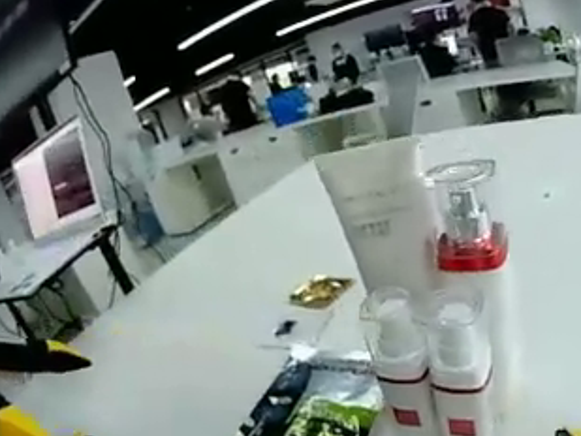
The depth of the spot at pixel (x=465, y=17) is 422 cm.
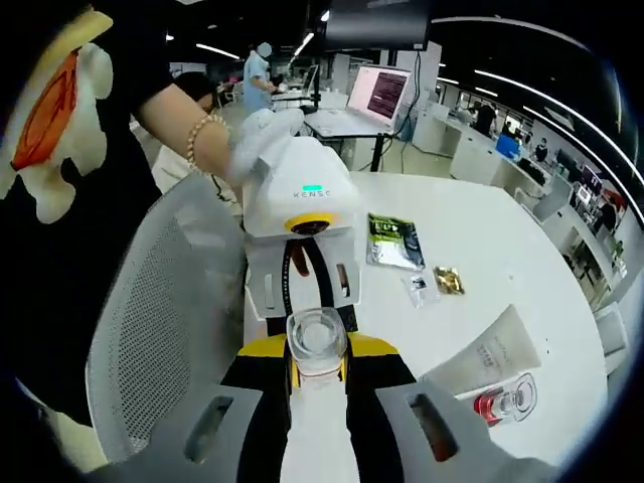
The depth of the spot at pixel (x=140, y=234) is 19 cm.
